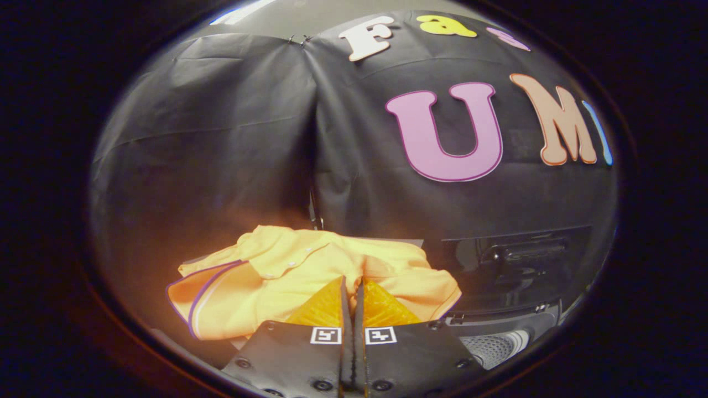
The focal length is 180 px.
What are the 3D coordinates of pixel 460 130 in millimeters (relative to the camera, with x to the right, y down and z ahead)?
(251, -213, 359)

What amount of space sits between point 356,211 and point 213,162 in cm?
47.5

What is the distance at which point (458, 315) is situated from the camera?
27.4 cm

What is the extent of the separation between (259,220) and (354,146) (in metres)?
0.382

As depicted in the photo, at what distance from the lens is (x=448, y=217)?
45.0 centimetres

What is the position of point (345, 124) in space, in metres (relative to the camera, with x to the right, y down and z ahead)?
(-0.039, -0.293, 0.513)

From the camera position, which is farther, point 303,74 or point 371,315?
point 303,74

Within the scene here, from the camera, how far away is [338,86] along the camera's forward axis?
19.07 inches

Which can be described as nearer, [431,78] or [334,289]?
[334,289]

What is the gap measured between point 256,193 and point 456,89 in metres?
0.619

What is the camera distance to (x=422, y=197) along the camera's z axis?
0.479 m

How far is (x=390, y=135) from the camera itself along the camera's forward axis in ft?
1.545

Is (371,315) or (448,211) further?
(448,211)

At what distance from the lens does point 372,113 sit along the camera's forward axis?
1.551 feet

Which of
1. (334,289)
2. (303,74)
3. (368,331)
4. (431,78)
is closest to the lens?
(368,331)

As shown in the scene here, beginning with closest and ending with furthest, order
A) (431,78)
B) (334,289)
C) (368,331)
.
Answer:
(368,331)
(334,289)
(431,78)

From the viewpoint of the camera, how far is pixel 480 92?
271mm

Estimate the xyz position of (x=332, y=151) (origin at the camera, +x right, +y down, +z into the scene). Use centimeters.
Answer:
(-8.3, -19.8, 54.6)

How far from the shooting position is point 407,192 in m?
0.499

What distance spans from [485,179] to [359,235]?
439 millimetres

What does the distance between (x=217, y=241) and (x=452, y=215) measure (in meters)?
0.661

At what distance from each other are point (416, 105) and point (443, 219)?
1.189ft

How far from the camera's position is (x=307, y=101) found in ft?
1.607
